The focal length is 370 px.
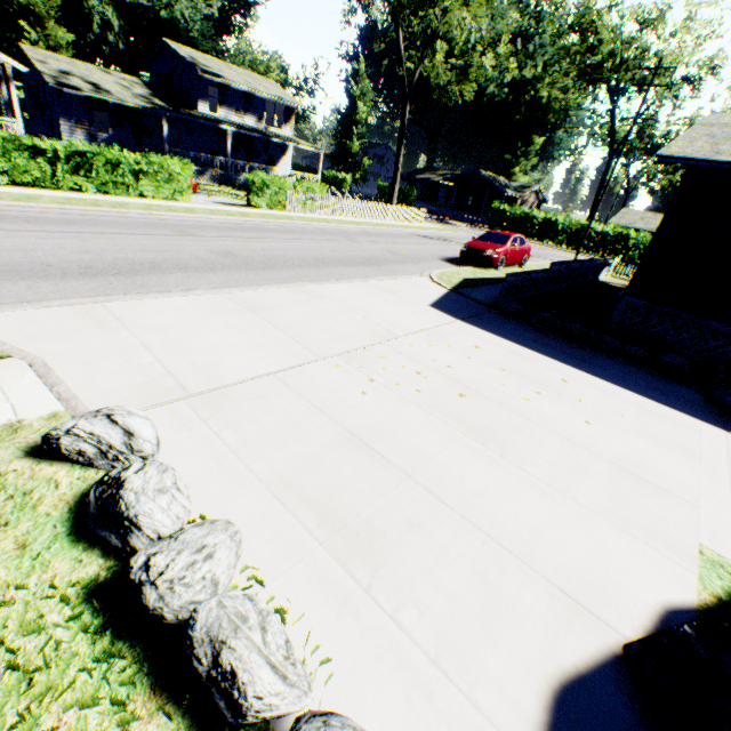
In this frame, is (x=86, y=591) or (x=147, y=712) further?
(x=86, y=591)

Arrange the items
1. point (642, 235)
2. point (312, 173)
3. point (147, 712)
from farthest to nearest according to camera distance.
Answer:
point (312, 173) → point (642, 235) → point (147, 712)

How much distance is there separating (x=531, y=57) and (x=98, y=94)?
2817 inches

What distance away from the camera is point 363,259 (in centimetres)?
1384

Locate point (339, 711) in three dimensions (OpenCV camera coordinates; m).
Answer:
(-0.15, 1.98, 2.10)

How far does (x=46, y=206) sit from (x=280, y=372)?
40.7 ft

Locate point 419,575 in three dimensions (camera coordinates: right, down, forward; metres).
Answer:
(0.43, 1.68, 2.93)

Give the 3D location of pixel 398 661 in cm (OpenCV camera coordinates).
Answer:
(21, 192, 237)

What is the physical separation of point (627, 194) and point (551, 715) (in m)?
78.6

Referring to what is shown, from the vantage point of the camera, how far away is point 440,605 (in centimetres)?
274

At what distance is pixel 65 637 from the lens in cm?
217

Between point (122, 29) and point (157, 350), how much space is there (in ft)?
180

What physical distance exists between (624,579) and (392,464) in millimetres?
2299

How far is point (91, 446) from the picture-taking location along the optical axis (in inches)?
127

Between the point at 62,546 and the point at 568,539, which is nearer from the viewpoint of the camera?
the point at 62,546

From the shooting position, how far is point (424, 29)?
63.0 meters

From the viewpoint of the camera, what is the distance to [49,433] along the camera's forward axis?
3.18 metres

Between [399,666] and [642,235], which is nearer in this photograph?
[399,666]

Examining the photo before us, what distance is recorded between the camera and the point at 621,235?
3638 cm

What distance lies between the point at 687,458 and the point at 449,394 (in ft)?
11.4

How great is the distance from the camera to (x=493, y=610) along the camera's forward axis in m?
2.79

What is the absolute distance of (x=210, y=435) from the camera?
391 cm

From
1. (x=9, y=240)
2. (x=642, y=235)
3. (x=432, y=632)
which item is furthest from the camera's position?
(x=642, y=235)
